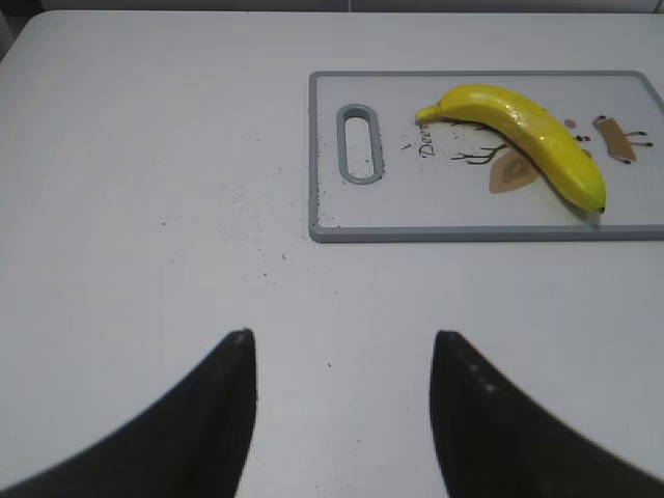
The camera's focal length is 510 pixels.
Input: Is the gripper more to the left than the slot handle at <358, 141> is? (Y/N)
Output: Y
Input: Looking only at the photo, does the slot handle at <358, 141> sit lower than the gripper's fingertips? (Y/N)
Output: N
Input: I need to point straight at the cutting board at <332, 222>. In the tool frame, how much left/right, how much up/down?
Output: left: 0.6 centimetres, then down: 6.8 centimetres
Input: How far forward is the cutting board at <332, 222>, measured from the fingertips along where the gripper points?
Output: 30.2 centimetres
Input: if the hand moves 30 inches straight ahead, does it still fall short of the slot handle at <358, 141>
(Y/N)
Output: N
